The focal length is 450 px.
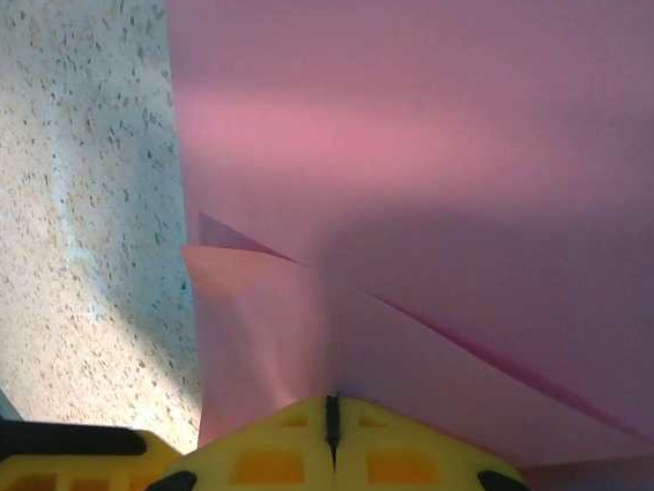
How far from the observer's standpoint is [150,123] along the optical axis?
11.3cm

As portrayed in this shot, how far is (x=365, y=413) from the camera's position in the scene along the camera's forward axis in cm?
8.2

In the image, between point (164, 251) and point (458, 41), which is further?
point (164, 251)

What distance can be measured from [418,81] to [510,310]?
36 millimetres

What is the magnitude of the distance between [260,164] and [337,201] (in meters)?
0.020

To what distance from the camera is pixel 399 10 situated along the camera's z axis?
65 millimetres

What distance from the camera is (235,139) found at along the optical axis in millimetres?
94

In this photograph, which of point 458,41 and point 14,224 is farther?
point 14,224

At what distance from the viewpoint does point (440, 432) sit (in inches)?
3.06

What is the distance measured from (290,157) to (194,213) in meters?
0.036

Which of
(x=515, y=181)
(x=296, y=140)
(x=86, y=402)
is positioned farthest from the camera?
(x=86, y=402)

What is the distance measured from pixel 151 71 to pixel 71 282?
107mm

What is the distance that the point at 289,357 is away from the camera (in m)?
0.098

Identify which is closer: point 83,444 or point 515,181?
point 515,181

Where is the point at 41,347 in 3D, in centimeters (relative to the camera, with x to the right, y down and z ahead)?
(-14.6, 5.2, 22.8)

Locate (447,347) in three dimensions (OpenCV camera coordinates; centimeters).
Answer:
(2.0, 1.7, 7.3)

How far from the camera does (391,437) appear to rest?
72 mm

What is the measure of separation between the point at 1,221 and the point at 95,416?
104mm

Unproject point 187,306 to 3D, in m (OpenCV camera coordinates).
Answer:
(-0.038, 0.017, 0.123)

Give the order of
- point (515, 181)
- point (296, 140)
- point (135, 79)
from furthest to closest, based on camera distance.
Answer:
point (135, 79), point (296, 140), point (515, 181)

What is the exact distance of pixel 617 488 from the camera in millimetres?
61

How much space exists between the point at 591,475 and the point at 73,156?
0.518 feet

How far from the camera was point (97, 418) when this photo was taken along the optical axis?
0.652 feet
